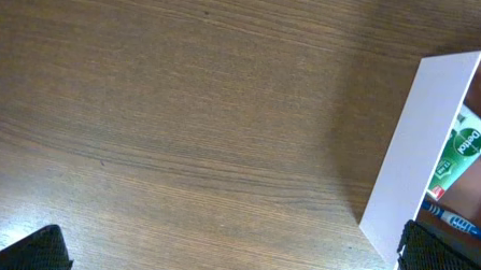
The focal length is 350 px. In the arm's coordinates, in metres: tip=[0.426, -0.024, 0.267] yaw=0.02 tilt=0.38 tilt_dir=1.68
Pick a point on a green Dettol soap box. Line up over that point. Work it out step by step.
Green Dettol soap box: pixel (472, 136)
Spot straight below the gripper: (248, 130)
Error right in the picture ≈ 0.215 m
Error up in the picture ≈ 0.001 m
Picture right, in the arm's axes = (cos(yaw), sin(yaw)) = (cos(0.02), sin(0.02)) = (1.000, 0.020)
Picture up, in the arm's axes = (-sin(yaw), cos(yaw)) = (-0.020, 1.000)
Move = error right * picture right + error up * picture up = 0.215 * (1.000, 0.020) + 0.001 * (-0.020, 1.000) = (0.215, 0.005) m
Target = tip + move = (0.426, -0.024) + (0.215, 0.005) = (0.641, -0.019) m
Distance to move = sqrt(0.215^2 + 0.005^2) = 0.215 m
Already lined up (within 0.02 m)? 0.215 >= 0.02, so no
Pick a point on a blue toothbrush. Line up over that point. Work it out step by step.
Blue toothbrush: pixel (451, 218)
Spot straight below the gripper: (248, 130)
Error right in the picture ≈ 0.214 m
Error up in the picture ≈ -0.090 m
Picture right, in the arm's axes = (cos(yaw), sin(yaw)) = (cos(0.02), sin(0.02)) = (1.000, 0.020)
Picture up, in the arm's axes = (-sin(yaw), cos(yaw)) = (-0.020, 1.000)
Move = error right * picture right + error up * picture up = 0.214 * (1.000, 0.020) + (-0.090) * (-0.020, 1.000) = (0.216, -0.086) m
Target = tip + move = (0.426, -0.024) + (0.216, -0.086) = (0.642, -0.110) m
Distance to move = sqrt(0.216^2 + (-0.086)^2) = 0.232 m
Already lined up (within 0.02 m)? 0.232 >= 0.02, so no
